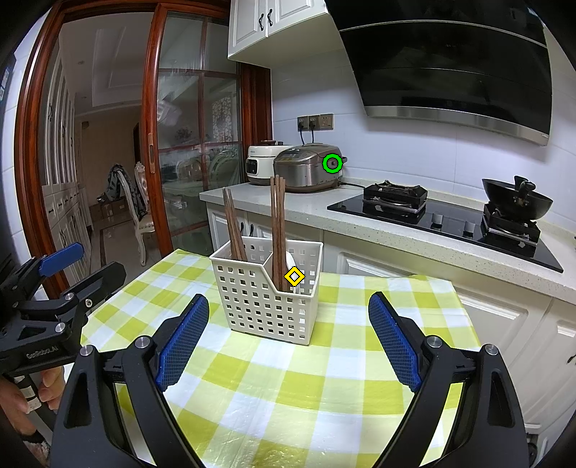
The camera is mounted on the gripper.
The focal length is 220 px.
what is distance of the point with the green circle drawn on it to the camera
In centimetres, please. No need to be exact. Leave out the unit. 96
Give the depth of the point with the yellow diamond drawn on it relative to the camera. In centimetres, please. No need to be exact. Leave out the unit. 33
